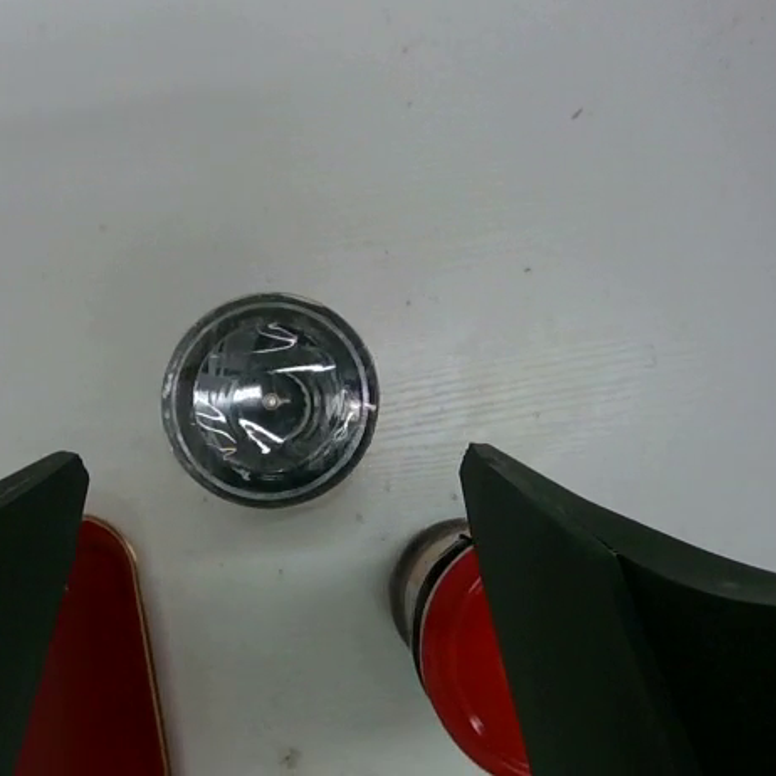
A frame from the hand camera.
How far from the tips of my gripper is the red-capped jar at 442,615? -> approx. 6.4 cm
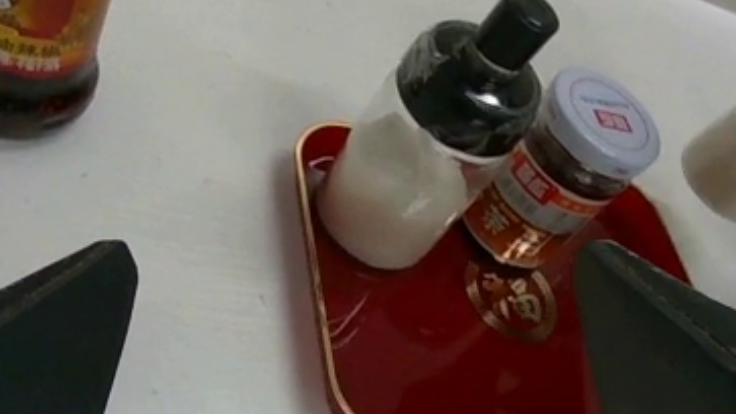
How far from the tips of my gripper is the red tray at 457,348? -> approx. 23.4 cm
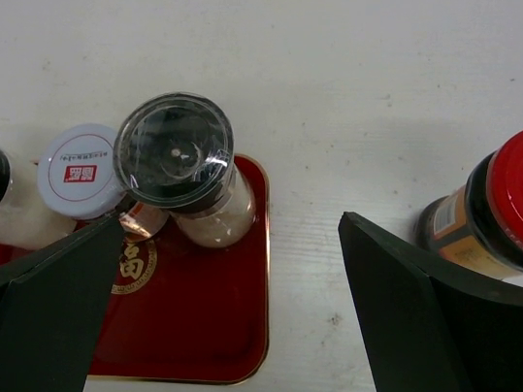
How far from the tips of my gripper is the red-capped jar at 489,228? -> approx. 12.1 cm
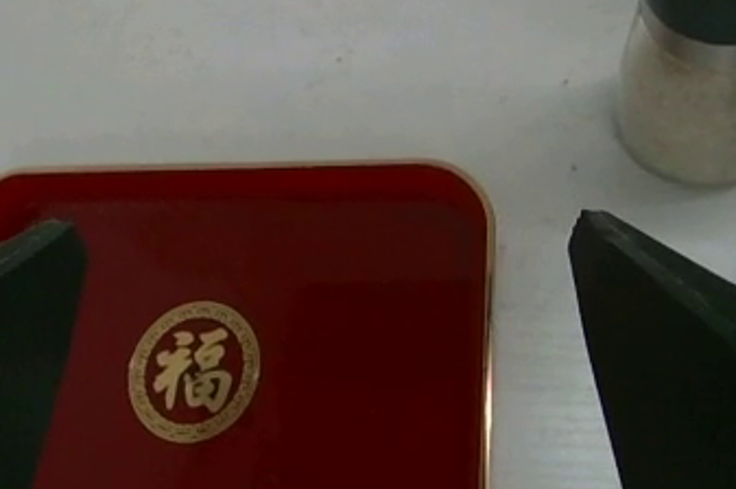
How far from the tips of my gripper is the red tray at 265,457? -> approx. 19.8 cm
